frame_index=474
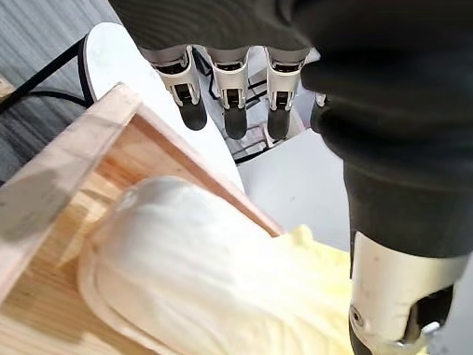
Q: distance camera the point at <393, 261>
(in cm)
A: 7.0 centimetres
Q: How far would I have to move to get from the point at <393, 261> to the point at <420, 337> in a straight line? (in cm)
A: 3.1 centimetres
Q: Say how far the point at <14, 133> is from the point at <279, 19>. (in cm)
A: 100.4 centimetres
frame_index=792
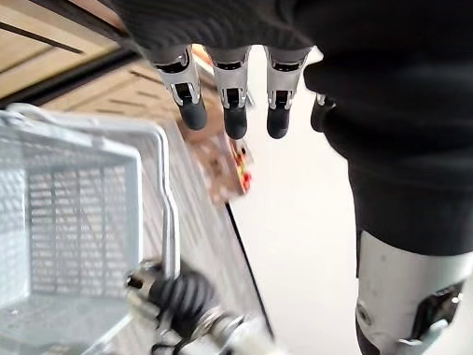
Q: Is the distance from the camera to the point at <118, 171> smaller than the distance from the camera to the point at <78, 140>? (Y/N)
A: N
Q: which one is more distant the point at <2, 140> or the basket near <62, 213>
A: The basket near <62, 213>
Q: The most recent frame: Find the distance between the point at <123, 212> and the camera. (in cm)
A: 49.9 centimetres
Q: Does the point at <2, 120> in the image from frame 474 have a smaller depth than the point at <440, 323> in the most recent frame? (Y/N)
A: N
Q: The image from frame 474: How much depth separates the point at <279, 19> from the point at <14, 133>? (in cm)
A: 79.0 centimetres
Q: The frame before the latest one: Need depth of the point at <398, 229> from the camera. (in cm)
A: 6.5 centimetres
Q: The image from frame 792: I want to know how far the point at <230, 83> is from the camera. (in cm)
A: 16.8 centimetres
